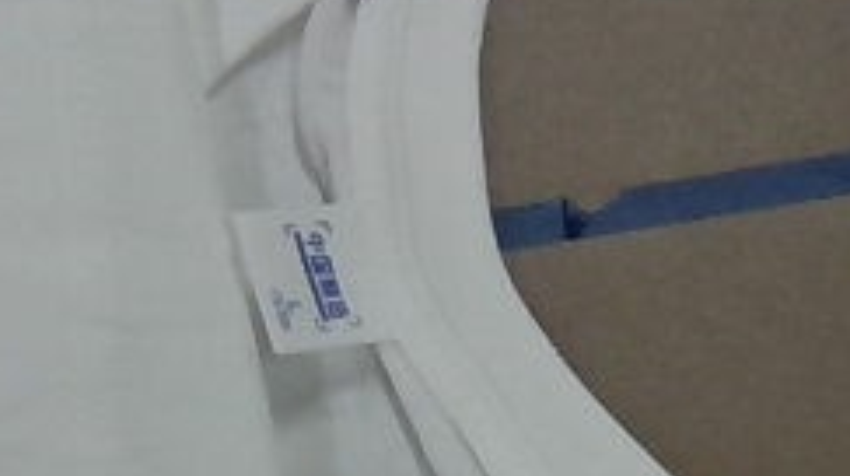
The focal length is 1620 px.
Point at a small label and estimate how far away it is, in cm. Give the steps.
Location: (309, 257)
Edges: (249, 284), (378, 270)
Size in pixels = sqrt((378 - 249)^2 + (284 - 270)^2) = 130 px
Physical size: about 2.5 cm
Distance = focal length * physical size / size in pixels = 1620 * 2.5 / 130 = 31.2 cm
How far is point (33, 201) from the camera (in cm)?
31.7
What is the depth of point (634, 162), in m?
0.33
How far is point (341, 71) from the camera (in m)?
0.33
